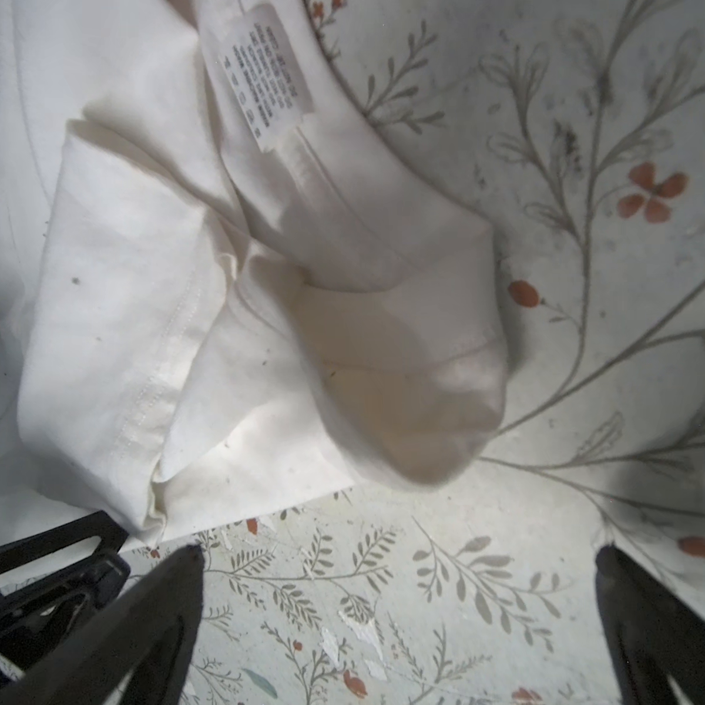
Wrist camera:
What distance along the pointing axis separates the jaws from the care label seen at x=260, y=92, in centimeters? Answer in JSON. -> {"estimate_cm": 7.6}
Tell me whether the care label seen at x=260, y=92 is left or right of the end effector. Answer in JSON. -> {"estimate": "left"}
